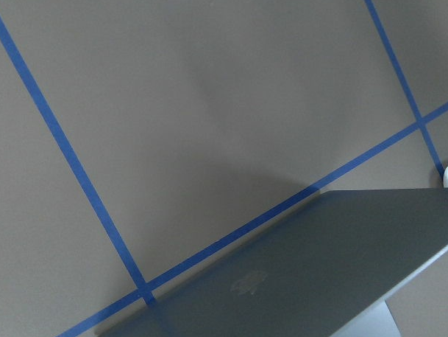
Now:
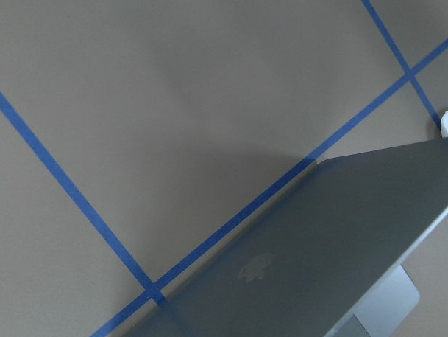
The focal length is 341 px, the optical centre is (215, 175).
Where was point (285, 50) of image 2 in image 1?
[306, 81]
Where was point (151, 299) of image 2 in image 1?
[141, 297]
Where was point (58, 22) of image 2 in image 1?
[99, 22]
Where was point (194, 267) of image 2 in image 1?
[188, 274]
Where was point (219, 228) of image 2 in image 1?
[217, 241]
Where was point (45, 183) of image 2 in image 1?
[60, 171]
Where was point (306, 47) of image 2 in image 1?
[326, 82]
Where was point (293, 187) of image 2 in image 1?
[294, 212]
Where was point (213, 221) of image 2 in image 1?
[213, 232]
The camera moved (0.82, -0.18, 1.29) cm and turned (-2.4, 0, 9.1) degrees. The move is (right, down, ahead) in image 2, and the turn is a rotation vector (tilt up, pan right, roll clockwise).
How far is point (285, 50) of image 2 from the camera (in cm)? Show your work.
Same point in image 1: (306, 81)
Lens distortion: small
Without the rotation = (306, 81) rotated by (2.4, 0, -9.1) degrees = (290, 52)
Shift in x = 290 - 285 = 5 px, too small to triangulate
Estimated depth ~ 38.1 cm
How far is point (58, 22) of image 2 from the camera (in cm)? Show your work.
Same point in image 1: (99, 22)
Lens distortion: small
Without the rotation = (99, 22) rotated by (2.4, 0, -9.1) degrees = (73, 25)
Shift in x = 73 - 58 = 15 px
Pixels from centre = 73 - 215 = -142 px
Depth = (focal length * move right - pixels from centre * move ahead) / shift = (341 * 0.82 - (-142) * 1.29) / 15 = (279.62 - (-183.18)) / 15 = 462.8 / 15 = 30.9 cm
